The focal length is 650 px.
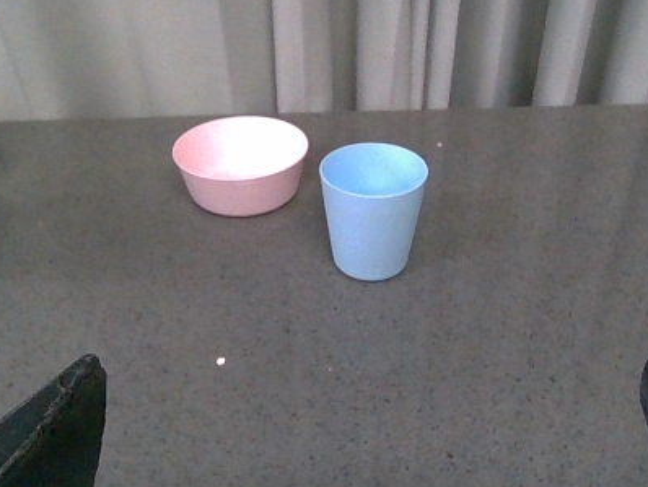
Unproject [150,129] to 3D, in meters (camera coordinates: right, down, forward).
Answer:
(-0.190, -0.125, 0.705)

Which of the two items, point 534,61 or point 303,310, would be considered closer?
point 303,310

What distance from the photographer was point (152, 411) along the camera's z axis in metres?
0.391

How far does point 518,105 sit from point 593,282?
353 mm

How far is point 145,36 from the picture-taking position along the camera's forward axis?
69.6 centimetres

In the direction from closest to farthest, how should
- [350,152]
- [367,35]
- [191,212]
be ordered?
[350,152]
[191,212]
[367,35]

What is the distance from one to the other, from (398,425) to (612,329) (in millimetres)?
175

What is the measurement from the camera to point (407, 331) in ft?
1.462

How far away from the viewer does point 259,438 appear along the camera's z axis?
37.4 cm

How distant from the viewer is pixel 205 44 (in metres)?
0.695

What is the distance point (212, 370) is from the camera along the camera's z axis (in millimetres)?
417

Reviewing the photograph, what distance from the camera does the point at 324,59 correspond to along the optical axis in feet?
2.344

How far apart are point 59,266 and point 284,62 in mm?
339

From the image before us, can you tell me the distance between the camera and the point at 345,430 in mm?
379

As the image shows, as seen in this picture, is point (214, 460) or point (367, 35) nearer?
point (214, 460)

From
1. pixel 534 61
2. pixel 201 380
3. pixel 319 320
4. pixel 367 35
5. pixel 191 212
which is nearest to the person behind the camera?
pixel 201 380

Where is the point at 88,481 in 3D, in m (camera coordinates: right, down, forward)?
(-0.033, 0.034, 0.093)

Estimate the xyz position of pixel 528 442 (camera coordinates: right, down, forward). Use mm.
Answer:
(116, 113, 372)

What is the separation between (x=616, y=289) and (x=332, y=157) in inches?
9.14

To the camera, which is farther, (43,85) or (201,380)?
(43,85)

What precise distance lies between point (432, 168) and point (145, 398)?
0.358 metres

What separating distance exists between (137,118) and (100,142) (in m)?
0.067

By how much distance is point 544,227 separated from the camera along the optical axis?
550mm
